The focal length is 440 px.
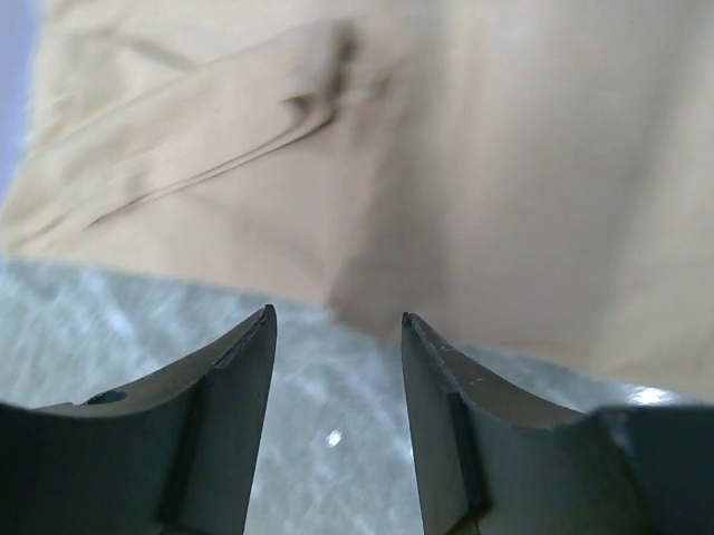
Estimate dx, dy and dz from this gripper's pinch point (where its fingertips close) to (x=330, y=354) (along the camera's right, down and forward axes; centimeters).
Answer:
(-0.7, 2.7, 8.2)

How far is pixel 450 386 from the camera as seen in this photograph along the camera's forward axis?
0.09 meters

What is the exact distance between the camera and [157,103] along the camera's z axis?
0.24m

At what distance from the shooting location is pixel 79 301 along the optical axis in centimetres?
28.6

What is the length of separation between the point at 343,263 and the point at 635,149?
142 millimetres

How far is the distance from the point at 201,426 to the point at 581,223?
0.18 meters

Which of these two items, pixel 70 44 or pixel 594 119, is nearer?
pixel 594 119

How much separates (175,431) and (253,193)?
0.19m

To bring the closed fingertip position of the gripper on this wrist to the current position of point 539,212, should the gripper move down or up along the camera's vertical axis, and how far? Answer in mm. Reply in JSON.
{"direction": "up", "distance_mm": 44}

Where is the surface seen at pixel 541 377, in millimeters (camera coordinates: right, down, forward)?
(85, 49, 199)

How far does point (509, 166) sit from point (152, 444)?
0.616ft

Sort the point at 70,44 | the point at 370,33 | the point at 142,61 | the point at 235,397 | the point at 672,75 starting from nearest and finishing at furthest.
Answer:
the point at 235,397 → the point at 672,75 → the point at 370,33 → the point at 142,61 → the point at 70,44

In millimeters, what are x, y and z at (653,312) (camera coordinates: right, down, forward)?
(127, 18, 185)

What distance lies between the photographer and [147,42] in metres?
0.26

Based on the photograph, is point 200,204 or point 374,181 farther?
point 200,204

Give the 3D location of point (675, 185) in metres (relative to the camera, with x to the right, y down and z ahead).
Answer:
(0.135, -0.036, 0.182)

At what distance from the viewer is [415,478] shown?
0.714ft

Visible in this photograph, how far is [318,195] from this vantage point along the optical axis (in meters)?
0.23

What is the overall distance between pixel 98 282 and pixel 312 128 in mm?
173

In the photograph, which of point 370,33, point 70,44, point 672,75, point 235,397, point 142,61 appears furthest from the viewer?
point 70,44

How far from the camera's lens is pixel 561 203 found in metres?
0.20

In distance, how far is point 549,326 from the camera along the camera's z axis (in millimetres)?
198

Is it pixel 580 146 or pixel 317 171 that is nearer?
pixel 580 146

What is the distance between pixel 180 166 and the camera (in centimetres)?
25.5

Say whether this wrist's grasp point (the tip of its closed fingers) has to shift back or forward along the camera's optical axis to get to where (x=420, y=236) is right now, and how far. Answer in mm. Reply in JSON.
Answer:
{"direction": "forward", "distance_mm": 67}

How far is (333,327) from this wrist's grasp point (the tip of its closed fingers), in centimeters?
8.2

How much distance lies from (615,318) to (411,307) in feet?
0.30
